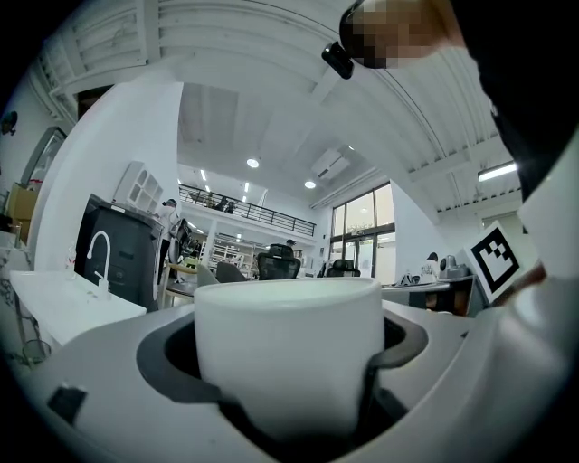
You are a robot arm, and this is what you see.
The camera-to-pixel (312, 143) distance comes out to 4.6 m.
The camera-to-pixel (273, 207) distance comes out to 6.9 m.
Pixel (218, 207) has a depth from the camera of 5.9 m.
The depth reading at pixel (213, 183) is 6.5 m.
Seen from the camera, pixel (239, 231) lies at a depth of 6.3 m.
